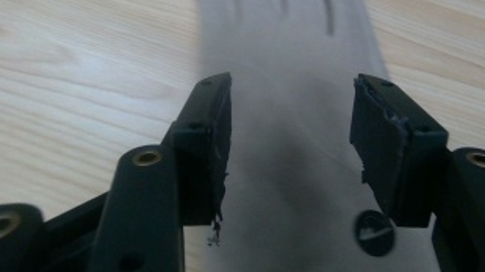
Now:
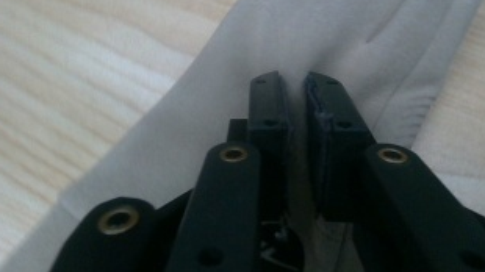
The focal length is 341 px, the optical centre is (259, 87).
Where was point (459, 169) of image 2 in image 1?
out of view
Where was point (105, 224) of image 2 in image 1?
on the gripper
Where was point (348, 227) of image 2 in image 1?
on the gripper
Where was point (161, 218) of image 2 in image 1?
on the gripper
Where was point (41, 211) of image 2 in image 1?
out of view
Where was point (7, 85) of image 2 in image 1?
out of view
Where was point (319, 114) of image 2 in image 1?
on the gripper
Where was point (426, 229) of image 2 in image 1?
on the gripper
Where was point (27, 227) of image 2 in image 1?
out of view
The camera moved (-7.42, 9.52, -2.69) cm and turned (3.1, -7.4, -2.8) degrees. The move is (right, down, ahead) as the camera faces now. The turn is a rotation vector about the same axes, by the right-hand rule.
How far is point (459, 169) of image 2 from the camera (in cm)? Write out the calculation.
Same point in image 1: out of view, so can't triangulate
Depth ≈ 10.9 cm
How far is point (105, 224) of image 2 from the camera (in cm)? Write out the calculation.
Same point in image 1: it moves with the camera, so can't triangulate
Depth ≈ 5.3 cm
